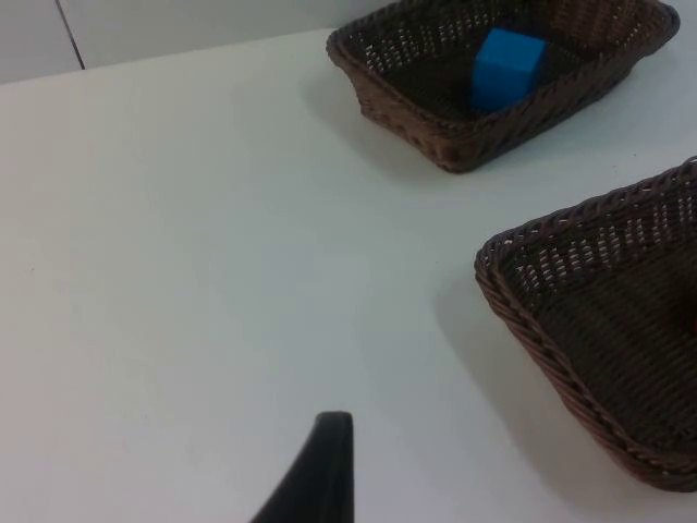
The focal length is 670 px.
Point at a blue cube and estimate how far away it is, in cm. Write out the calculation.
Location: (509, 57)
Opposite edges: (475, 65), (534, 81)
Span in the image = sqrt((534 - 475)^2 + (81 - 65)^2) = 61 px
Real span ≈ 5.2 cm
Distance = focal length * real span / span in the image = 670 * 5.2 / 61 = 57.1 cm
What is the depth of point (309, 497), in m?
0.082
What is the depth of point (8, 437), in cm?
43.5
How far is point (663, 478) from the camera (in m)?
0.344
